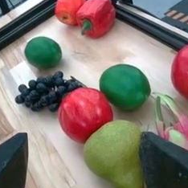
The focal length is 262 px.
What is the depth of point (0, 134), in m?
0.49
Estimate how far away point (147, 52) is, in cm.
48.4
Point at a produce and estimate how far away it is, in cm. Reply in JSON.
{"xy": [83, 111], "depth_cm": 36.3}
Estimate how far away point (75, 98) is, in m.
0.38
